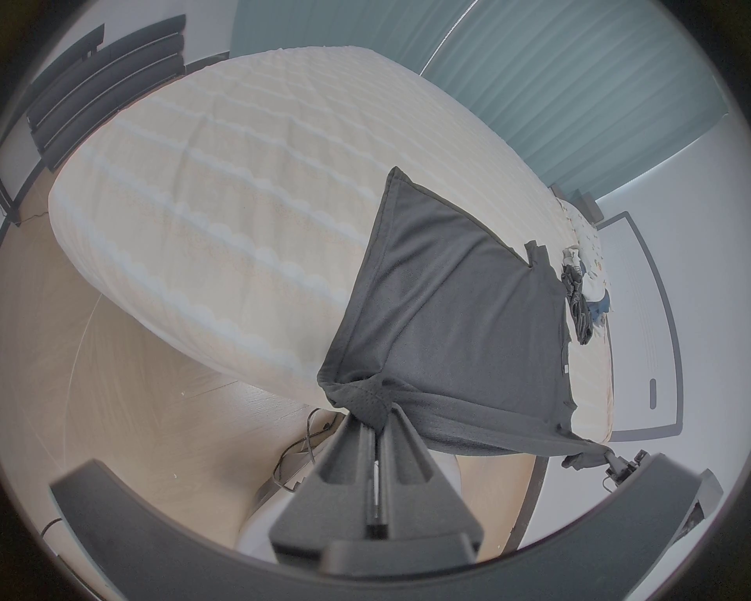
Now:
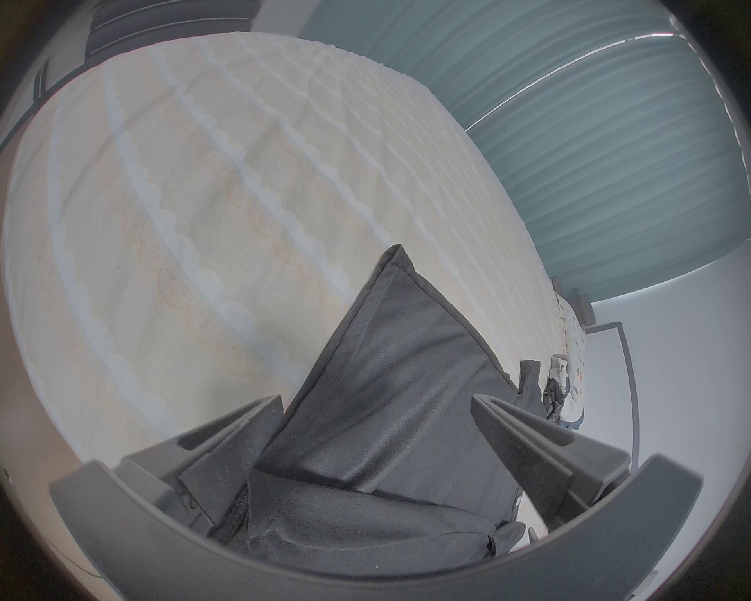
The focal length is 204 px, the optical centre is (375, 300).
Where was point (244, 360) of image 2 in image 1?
[334, 235]
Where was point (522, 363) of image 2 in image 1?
[526, 245]
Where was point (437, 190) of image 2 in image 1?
[409, 131]
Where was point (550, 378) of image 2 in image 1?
[565, 265]
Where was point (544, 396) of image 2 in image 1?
[561, 277]
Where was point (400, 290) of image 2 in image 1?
[405, 192]
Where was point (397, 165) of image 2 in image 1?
[375, 123]
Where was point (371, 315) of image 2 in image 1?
[393, 207]
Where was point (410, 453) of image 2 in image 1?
[447, 286]
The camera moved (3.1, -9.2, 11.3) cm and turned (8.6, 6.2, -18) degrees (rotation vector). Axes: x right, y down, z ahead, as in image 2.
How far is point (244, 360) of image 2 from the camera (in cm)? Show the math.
Match in image 1: (334, 235)
Lens distortion: too large to triangulate
Estimated depth ≈ 11.1 cm
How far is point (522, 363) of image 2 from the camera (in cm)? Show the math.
Match in image 1: (526, 245)
Lens distortion: too large to triangulate
Estimated depth ≈ 37.7 cm
